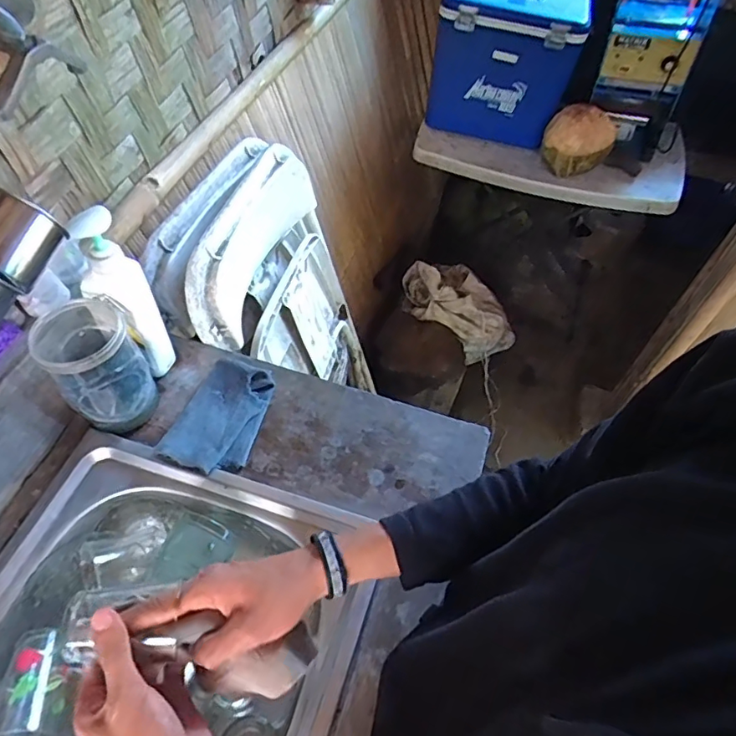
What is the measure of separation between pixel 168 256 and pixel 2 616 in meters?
0.504

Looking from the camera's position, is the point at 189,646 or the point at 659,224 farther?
the point at 659,224

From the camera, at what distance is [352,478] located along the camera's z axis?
2.110 ft

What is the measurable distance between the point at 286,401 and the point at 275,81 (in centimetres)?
75.8

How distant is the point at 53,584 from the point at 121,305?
324 mm

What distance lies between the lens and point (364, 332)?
4.986 ft

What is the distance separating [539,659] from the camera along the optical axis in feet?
0.805

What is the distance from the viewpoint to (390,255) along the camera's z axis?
1782 mm

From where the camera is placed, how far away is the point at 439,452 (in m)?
0.663

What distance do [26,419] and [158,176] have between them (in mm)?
420

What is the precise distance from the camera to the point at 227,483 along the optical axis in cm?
63.0

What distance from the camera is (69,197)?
0.709 metres

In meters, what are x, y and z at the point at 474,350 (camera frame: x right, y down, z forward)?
(0.349, -0.056, 1.731)

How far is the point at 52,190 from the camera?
2.248 ft

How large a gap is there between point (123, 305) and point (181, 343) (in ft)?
0.453

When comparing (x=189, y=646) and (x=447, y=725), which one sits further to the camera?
(x=189, y=646)

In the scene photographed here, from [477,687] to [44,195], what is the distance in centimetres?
72.5

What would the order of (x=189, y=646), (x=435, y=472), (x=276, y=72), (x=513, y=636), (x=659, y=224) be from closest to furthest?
(x=513, y=636) < (x=189, y=646) < (x=435, y=472) < (x=276, y=72) < (x=659, y=224)

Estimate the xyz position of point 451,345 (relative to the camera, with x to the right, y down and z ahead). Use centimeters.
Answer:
(25.4, -6.8, 161.7)

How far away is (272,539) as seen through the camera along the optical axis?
2.037 feet

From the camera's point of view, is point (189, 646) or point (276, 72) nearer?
point (189, 646)

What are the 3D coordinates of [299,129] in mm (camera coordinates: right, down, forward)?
(-161, -557, 1232)

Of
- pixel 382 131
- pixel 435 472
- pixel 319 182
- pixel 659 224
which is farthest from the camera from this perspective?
pixel 659 224
